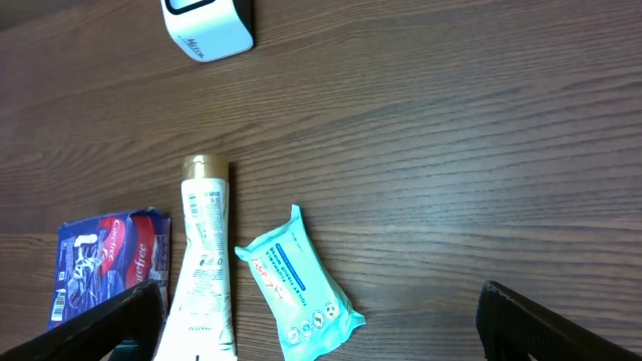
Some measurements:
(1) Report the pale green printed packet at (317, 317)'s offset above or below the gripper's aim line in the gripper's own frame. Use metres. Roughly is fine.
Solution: Move the gripper 0.15 m down.
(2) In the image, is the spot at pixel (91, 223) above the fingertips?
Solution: Yes.
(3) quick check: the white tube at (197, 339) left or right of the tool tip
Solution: Easy: left.
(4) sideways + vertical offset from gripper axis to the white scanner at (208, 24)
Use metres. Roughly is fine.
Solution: The gripper should go 0.12 m to the left and 0.08 m up.
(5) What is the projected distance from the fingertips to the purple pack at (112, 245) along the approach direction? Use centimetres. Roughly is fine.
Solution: Estimated 20 cm.
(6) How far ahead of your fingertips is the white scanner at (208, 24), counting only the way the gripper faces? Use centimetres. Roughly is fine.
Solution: The white scanner at (208, 24) is 32 cm ahead.
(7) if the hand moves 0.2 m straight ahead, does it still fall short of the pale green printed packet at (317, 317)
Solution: No
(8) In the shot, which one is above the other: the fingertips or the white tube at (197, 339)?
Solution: The fingertips appear above the white tube at (197, 339) in the shot.
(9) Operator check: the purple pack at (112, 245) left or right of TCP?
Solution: Pretty sure it's left.
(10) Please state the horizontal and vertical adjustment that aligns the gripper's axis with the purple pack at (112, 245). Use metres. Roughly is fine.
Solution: In the gripper's frame, pointing the fingers straight at the purple pack at (112, 245) calls for a shift of 0.21 m to the left and 0.13 m down.
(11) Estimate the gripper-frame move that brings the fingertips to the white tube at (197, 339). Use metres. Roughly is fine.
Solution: In the tool frame, the offset from the fingertips to the white tube at (197, 339) is 0.12 m to the left, 0.20 m down and 0.14 m forward.
